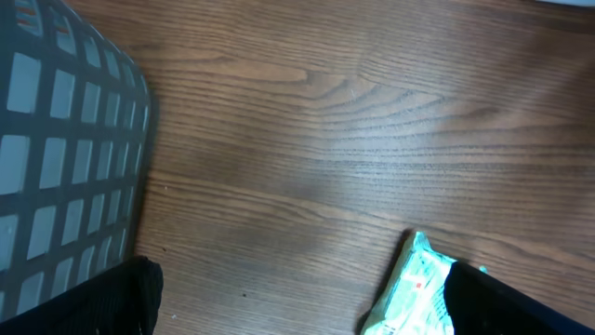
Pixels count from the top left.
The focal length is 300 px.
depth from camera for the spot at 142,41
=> 29.3cm
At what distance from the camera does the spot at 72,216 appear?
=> 17.6cm
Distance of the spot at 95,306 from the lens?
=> 7.0cm
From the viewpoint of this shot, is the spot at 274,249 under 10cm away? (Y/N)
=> N
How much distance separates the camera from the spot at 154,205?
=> 29.7cm
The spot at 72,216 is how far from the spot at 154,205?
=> 12.1cm
